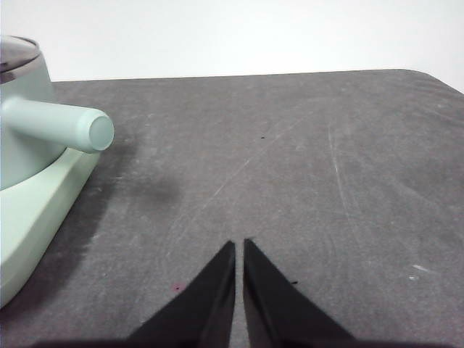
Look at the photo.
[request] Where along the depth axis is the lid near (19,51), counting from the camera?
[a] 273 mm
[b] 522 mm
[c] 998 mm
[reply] a
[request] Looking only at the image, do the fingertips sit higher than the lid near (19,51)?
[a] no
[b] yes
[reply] a
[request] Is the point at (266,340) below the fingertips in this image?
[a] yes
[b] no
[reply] a
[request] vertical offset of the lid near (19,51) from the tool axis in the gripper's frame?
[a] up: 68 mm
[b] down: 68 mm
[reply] a
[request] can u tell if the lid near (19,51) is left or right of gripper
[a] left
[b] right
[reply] a
